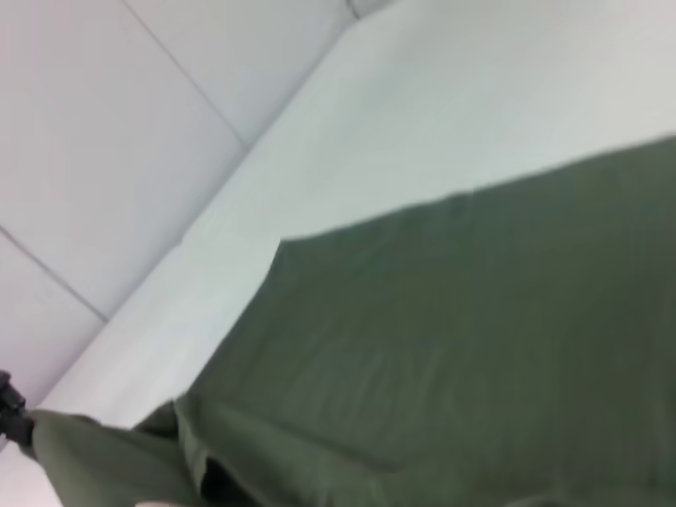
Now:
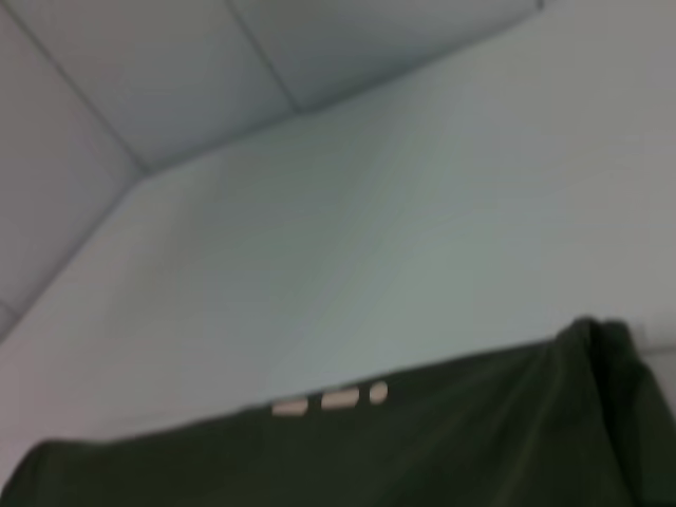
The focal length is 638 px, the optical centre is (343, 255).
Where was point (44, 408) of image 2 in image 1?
[279, 205]
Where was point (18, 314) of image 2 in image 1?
[249, 146]
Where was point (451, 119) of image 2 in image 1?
out of view
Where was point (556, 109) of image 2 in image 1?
out of view
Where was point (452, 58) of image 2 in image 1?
out of view
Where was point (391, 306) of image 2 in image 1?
[601, 97]
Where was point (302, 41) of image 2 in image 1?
out of view
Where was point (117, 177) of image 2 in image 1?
[329, 30]
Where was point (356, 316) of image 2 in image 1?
[564, 109]
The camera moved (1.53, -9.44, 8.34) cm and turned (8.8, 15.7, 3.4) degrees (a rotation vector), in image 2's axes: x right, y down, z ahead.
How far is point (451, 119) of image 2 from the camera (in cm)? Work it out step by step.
In image 1: out of view, so can't triangulate
Estimated depth ≈ 71.9 cm
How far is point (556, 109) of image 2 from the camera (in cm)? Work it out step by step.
In image 1: out of view, so can't triangulate
Estimated depth ≈ 61.6 cm
